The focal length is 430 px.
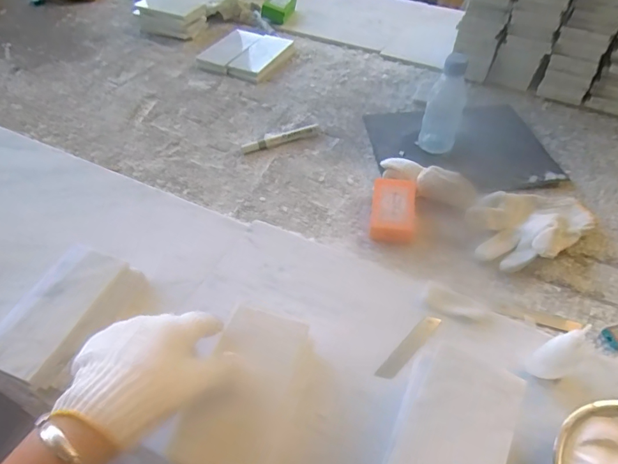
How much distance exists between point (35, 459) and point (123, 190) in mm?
450

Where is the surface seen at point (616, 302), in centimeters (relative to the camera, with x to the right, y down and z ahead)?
(37.8, 8.7, 53.2)

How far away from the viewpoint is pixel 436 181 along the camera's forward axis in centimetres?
61.5

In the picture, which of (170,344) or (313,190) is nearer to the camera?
(170,344)

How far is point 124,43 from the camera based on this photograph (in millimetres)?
1021

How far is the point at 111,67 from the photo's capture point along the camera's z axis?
948 millimetres

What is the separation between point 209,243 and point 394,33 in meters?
0.69

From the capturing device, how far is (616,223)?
0.61 meters

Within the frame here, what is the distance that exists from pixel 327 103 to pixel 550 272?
49.1 cm

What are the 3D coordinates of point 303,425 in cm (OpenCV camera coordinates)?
(-0.5, 19.1, 42.7)

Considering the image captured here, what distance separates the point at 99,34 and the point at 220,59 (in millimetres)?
362

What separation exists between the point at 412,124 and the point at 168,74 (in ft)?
1.69

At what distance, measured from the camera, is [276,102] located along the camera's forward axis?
0.84m

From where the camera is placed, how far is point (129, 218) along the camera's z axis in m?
0.61

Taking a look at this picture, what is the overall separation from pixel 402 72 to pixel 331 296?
0.57 metres

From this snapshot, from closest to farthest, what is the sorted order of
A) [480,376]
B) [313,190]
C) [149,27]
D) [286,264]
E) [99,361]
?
1. [99,361]
2. [480,376]
3. [286,264]
4. [313,190]
5. [149,27]

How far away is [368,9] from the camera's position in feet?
3.48

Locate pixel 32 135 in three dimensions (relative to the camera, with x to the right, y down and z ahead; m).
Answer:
(-0.494, -0.173, 0.773)

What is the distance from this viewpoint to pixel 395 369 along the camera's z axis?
460 mm

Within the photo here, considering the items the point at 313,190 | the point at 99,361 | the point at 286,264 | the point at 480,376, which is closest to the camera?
the point at 99,361

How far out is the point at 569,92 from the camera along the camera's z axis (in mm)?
777

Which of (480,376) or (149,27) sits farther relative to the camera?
(149,27)

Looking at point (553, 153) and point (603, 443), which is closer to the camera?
point (603, 443)
